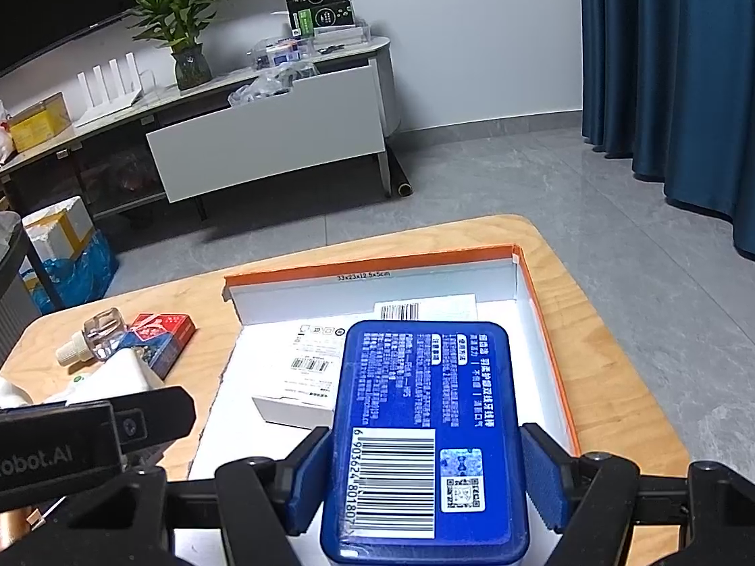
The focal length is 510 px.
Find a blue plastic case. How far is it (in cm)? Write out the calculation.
Pixel: (429, 474)
Opposite edges: (333, 443), (520, 447)
Size in the image = √((520 − 333)² + (447 − 443)²) = 187 px
Physical size ≈ 4.9 cm
Distance from the camera = focal length × physical size ÷ size in the image = 510 × 4.9 ÷ 187 = 13.4 cm
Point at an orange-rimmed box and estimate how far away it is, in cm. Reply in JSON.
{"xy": [271, 300], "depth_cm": 37.7}
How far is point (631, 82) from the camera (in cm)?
133.9
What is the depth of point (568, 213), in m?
1.268
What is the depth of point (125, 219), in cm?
146.0
